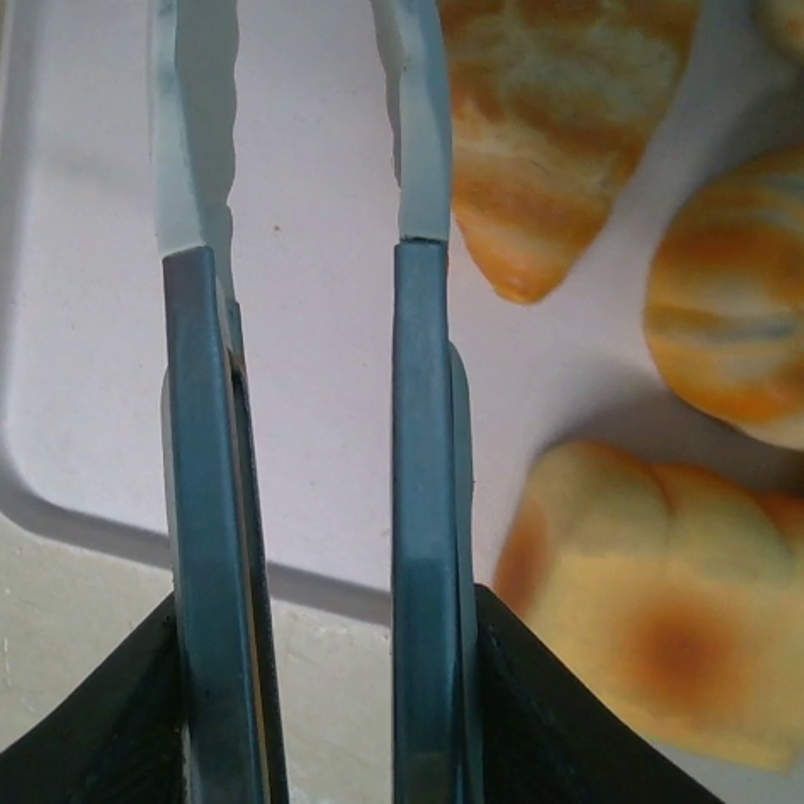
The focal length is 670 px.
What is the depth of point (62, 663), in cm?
26.9
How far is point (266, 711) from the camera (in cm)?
7.8
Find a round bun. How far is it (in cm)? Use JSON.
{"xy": [762, 328], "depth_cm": 16.9}
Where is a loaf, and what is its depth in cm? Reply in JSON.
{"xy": [694, 600], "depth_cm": 18.1}
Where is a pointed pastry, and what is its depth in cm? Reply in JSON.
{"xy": [548, 143], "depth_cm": 17.2}
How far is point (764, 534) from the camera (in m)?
0.182
